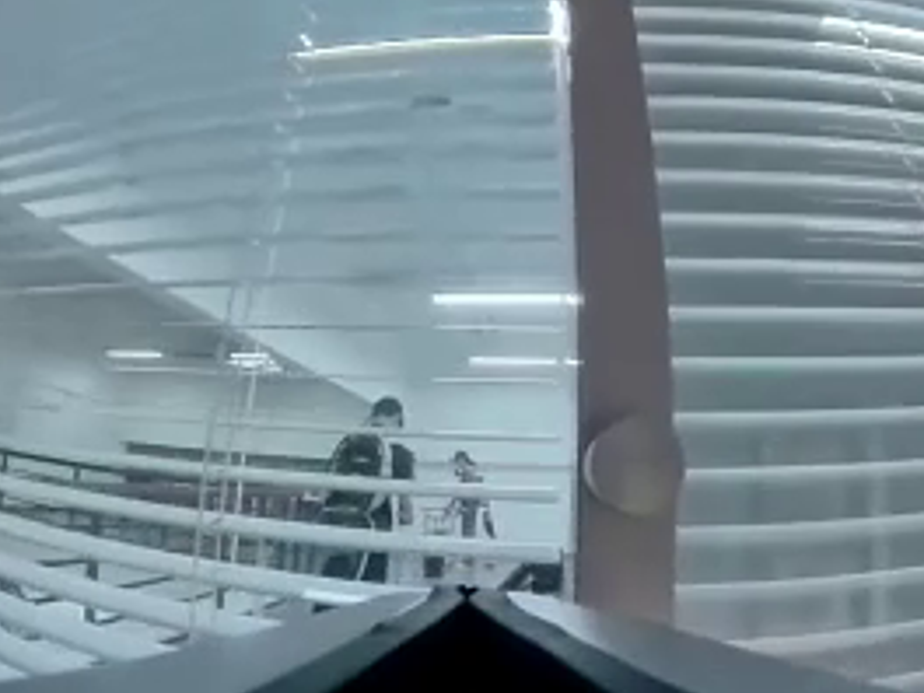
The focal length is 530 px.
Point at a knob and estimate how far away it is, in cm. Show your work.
Position in the image: (631, 463)
Edge pixels: (630, 414), (630, 516)
Size in the image = 516 - 414 = 102 px
Physical size ≈ 3.5 cm
Distance = focal length × physical size / size in the image = 530 × 3.5 / 102 = 18.2 cm
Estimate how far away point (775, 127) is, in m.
0.21
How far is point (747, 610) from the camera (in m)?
0.16
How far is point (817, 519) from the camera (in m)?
0.16
